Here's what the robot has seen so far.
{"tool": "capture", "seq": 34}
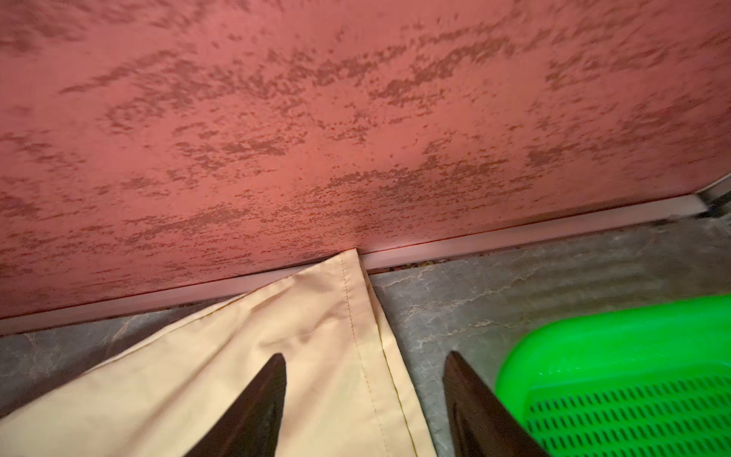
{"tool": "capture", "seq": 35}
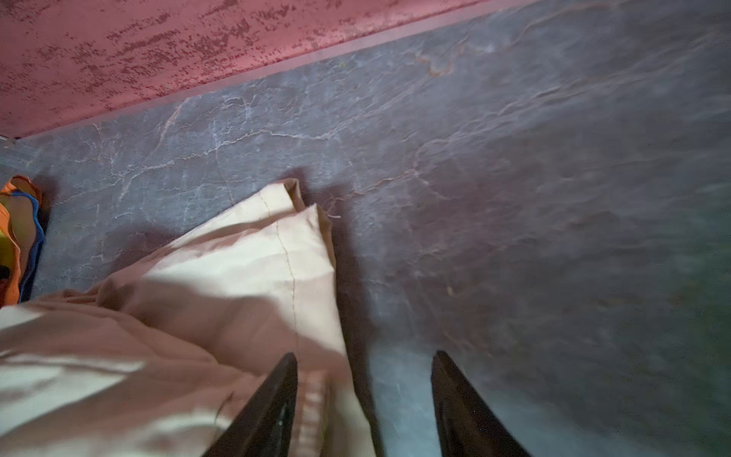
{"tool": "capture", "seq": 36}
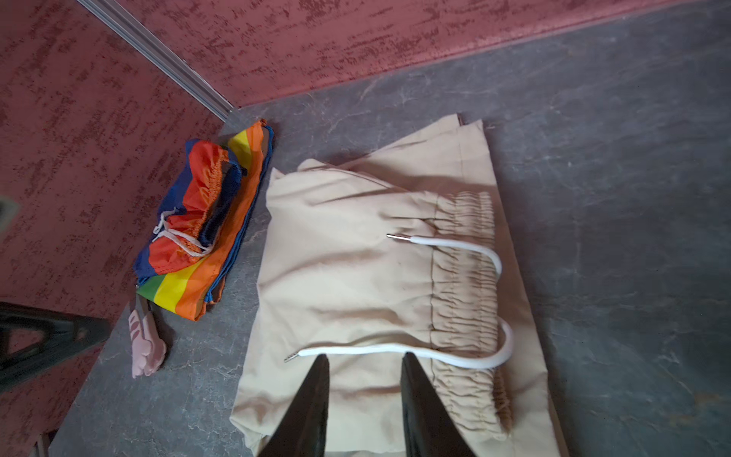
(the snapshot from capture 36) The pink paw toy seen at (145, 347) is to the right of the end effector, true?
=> nope
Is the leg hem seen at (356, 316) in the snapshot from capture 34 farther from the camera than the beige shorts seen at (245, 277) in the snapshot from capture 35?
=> yep
